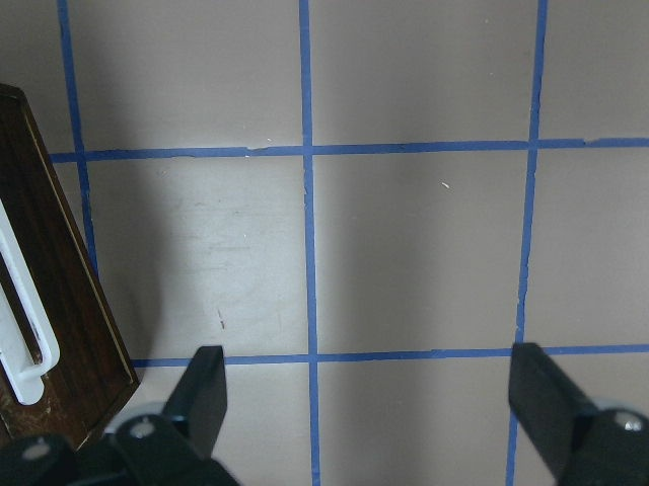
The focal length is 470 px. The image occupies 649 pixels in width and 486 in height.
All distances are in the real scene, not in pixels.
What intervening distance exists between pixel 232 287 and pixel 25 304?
0.209 metres

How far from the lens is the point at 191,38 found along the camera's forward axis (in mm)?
471

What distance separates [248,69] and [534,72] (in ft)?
0.953

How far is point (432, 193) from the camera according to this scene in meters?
0.508

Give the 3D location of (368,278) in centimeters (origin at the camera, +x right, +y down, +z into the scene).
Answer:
(4.0, 4.2, 52.6)

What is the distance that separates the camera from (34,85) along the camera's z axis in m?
0.477

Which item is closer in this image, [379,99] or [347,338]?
[379,99]

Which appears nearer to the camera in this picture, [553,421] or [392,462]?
[553,421]

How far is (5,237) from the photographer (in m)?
0.348

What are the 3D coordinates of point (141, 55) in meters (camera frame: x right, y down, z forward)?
(-0.191, -0.186, 0.473)

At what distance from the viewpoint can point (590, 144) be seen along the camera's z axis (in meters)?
0.500

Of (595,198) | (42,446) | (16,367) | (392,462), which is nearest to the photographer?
(42,446)

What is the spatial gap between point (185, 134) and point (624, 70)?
1.496ft

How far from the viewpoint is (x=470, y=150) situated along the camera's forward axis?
499 millimetres

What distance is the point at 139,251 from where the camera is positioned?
514 millimetres

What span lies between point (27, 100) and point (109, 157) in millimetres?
96

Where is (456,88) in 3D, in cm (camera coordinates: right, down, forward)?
(12.7, -15.7, 48.5)

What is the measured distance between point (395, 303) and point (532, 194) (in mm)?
189

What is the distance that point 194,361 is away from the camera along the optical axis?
0.131m

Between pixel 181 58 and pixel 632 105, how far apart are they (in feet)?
1.529

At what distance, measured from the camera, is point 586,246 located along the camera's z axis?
0.524m

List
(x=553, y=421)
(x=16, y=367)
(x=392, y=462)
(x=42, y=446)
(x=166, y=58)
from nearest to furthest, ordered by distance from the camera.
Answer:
(x=42, y=446)
(x=553, y=421)
(x=16, y=367)
(x=166, y=58)
(x=392, y=462)

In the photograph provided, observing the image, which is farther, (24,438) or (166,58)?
(166,58)
